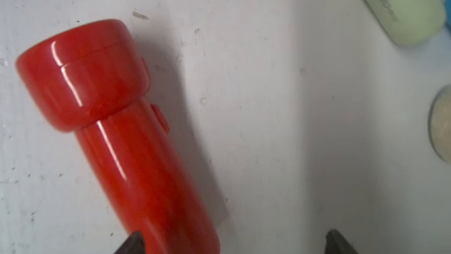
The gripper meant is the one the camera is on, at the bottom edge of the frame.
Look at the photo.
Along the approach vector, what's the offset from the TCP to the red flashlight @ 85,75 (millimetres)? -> 34 mm
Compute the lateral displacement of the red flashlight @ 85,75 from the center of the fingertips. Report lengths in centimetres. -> left 6.1 cm
